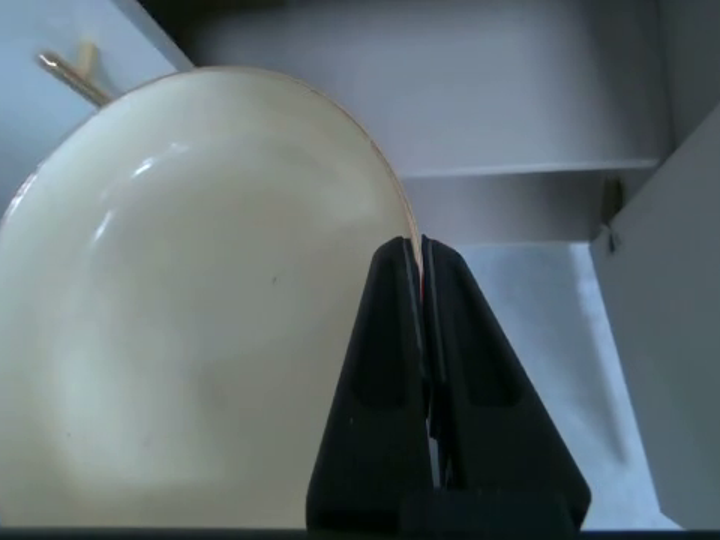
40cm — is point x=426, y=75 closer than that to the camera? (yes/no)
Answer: No
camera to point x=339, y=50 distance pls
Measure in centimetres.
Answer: Approximately 56.8cm
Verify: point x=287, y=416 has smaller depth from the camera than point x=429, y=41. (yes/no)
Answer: Yes
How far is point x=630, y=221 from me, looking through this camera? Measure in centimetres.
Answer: Approximately 54.3cm
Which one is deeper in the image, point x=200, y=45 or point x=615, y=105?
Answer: Point x=200, y=45
